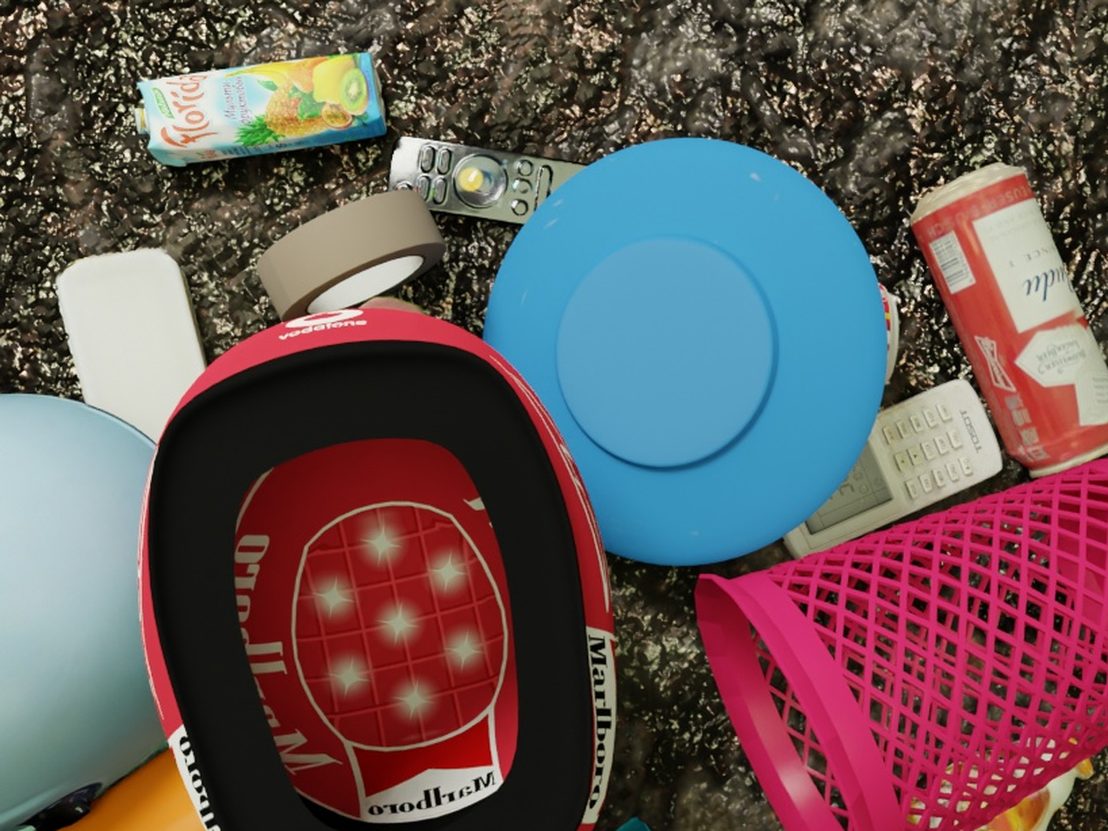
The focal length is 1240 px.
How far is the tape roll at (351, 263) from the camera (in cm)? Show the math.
Opposite edges: (266, 291), (434, 219)
Actual span across the view: about 9.5 cm
Span in pixels = sqrt((434 - 266)^2 + (291 - 219)^2) = 183 px
Depth = focal length * actual span / span in pixels = 1240 * 9.5 / 183 = 64.4 cm
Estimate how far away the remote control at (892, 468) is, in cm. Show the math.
Opposite edges: (783, 539), (998, 442)
Actual span across the view: about 13.4 cm
Span in pixels = sqrt((998 - 783)^2 + (539 - 442)^2) = 236 px
Depth = focal length * actual span / span in pixels = 1240 * 13.4 / 236 = 70.4 cm
